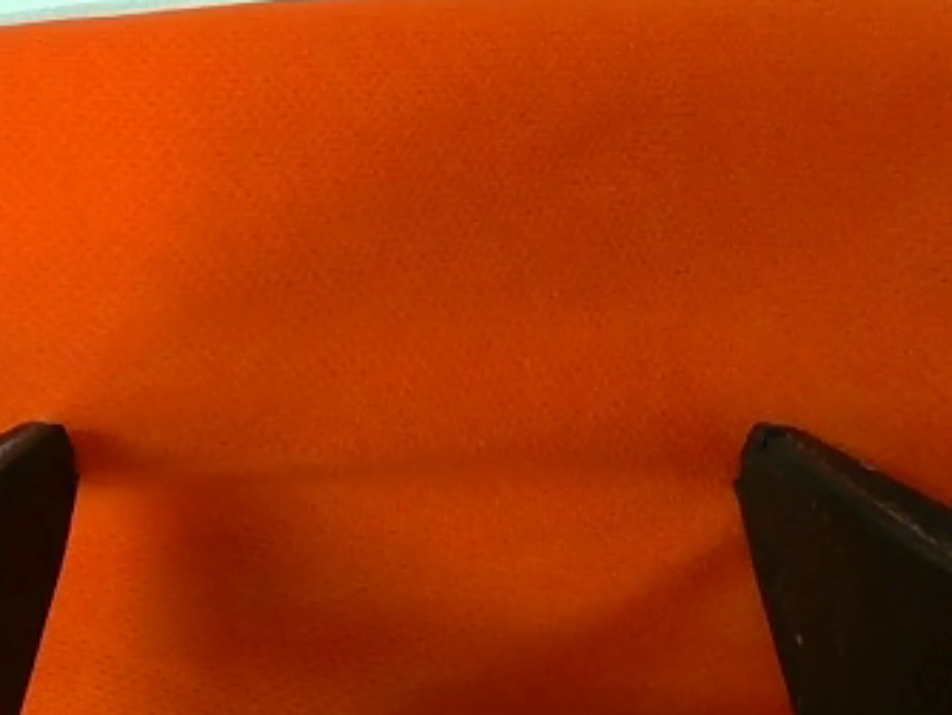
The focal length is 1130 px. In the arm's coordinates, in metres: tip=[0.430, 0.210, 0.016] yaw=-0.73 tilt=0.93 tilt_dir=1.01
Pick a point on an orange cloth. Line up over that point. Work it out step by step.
Orange cloth: pixel (406, 300)
Spot straight below the gripper: (400, 451)
Offset right in the image ≈ 0.002 m
Offset up in the image ≈ 0.019 m
Image right, in the arm's axes = (cos(yaw), sin(yaw)) = (cos(-0.73), sin(-0.73)) = (0.745, -0.667)
Image up, in the arm's axes = (-sin(yaw), cos(yaw)) = (0.667, 0.745)
Move = offset right · image right + offset up · image up = 0.002 · (0.745, -0.667) + 0.019 · (0.667, 0.745) = (0.014, 0.013) m
New position = tip + move = (0.430, 0.210) + (0.014, 0.013) = (0.444, 0.223) m
Length of the move = √(0.014² + 0.013²) = 0.019 m
Lined up before moving (within 0.02 m)? 0.019 < 0.02, so yes
